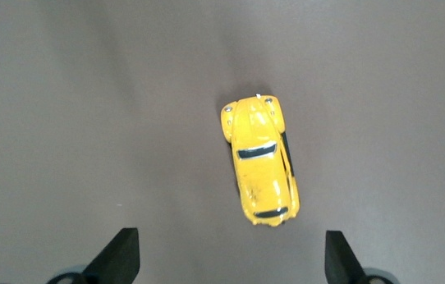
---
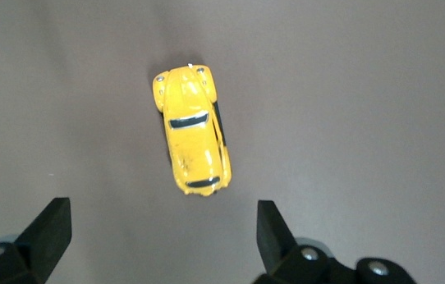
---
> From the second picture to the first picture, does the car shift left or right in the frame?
right
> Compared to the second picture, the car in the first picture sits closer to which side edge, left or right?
right
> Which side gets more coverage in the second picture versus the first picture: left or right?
right
